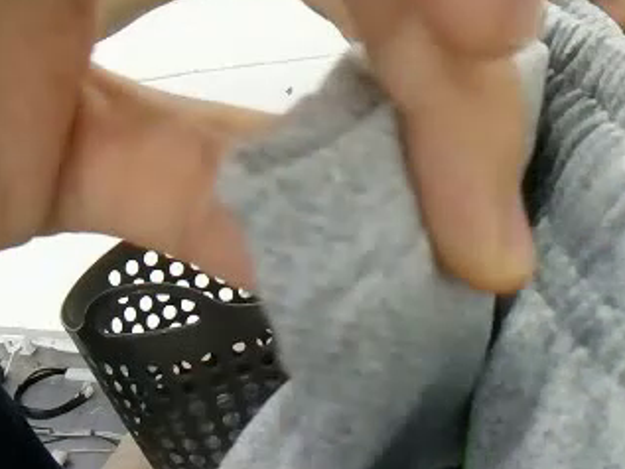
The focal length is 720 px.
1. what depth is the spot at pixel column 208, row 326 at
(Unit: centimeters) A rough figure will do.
about 51 cm
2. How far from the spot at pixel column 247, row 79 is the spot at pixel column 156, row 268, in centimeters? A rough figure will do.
about 115 cm
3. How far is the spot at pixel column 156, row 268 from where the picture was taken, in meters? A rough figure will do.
about 0.73 m
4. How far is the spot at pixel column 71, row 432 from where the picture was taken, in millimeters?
about 2009 mm
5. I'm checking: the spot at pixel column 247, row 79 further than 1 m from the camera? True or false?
true
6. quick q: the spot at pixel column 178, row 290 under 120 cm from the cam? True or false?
true
